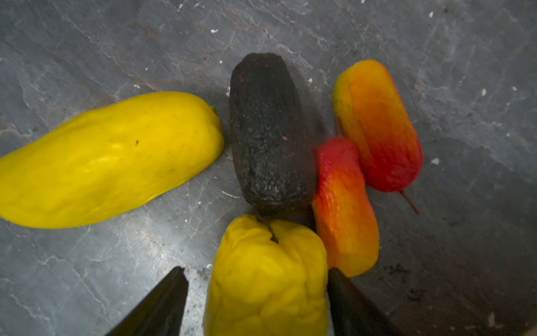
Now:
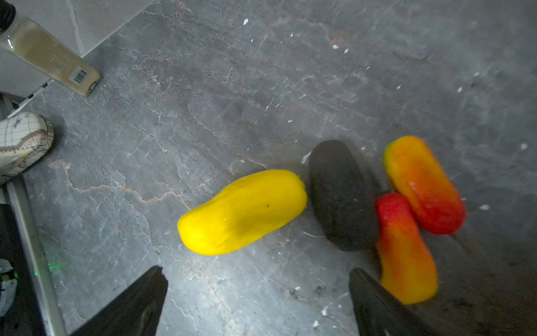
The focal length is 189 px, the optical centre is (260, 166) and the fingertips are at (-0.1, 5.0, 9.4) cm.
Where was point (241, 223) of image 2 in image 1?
[94, 172]
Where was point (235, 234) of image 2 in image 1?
[81, 193]
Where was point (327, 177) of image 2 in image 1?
[248, 104]
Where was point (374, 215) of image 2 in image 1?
[309, 162]
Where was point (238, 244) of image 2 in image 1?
[100, 210]
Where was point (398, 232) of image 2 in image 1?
[340, 188]
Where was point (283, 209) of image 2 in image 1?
[173, 151]
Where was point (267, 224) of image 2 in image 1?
[154, 178]
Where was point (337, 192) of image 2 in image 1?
[259, 126]
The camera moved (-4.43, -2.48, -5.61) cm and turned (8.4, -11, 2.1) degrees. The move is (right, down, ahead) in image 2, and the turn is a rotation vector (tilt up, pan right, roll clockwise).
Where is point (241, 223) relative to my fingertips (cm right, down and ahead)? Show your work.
Same point in image 1: (94, 172)
Lens distortion: small
Corrected for the turn = (94, 172) rotated by (-8.4, 11, -2.1) degrees = (148, 202)
Shift in x = 148 - 241 = -93 px
Pixels from centre = 148 - 260 = -112 px
Depth = (focal length · move right - pixels from centre · move ahead) / shift = (189 · (-4.43) - (-112) · (-5.61)) / (-93) = (-837.27 - 628.32) / (-93) = -1465.59 / (-93) = 15.8 cm
Right of the camera ≈ -1.5 cm
Down from the camera ≈ 4.4 cm
Offset = (right, down, depth) - fingertips = (-1.5, 4.4, 15.8) - (-0.1, 5.0, 9.4) = (-1.4, -0.6, 6.4) cm
Is that point where the fingertips would close? no
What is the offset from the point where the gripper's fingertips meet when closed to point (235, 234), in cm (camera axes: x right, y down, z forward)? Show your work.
Same point in image 1: (81, 193)
Lens distortion: small
Corrected for the turn = (81, 193) rotated by (-8.4, 11, -2.1) degrees = (137, 221)
Shift in x = 137 - 235 = -98 px
Pixels from centre = 137 - 260 = -123 px
Depth = (focal length · move right - pixels from centre · move ahead) / shift = (189 · (-4.43) - (-123) · (-5.61)) / (-98) = (-837.27 - 690.03) / (-98) = -1527.3 / (-98) = 15.6 cm
Right of the camera ≈ -2.0 cm
Down from the camera ≈ 5.2 cm
Offset = (right, down, depth) - fingertips = (-2.0, 5.2, 15.6) - (-0.1, 5.0, 9.4) = (-1.9, 0.2, 6.2) cm
Is that point where the fingertips would close? no
